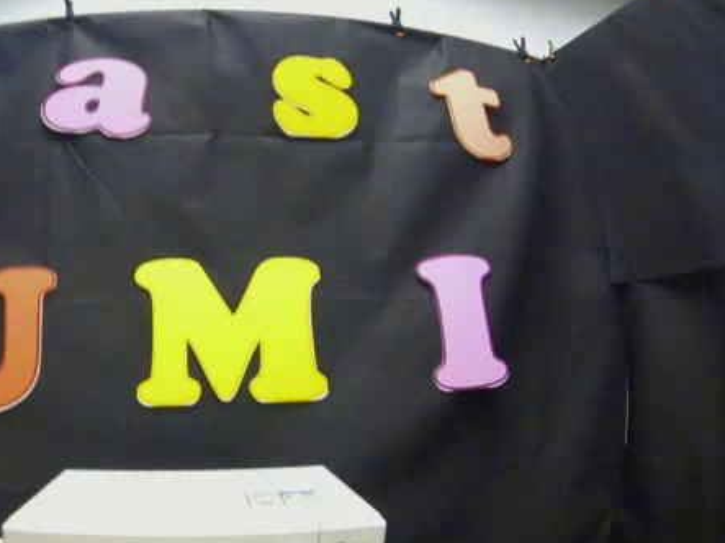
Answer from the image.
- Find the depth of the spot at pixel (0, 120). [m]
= 0.833
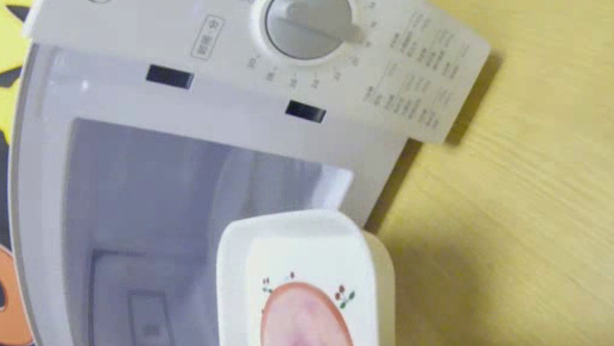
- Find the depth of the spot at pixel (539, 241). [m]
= 0.166
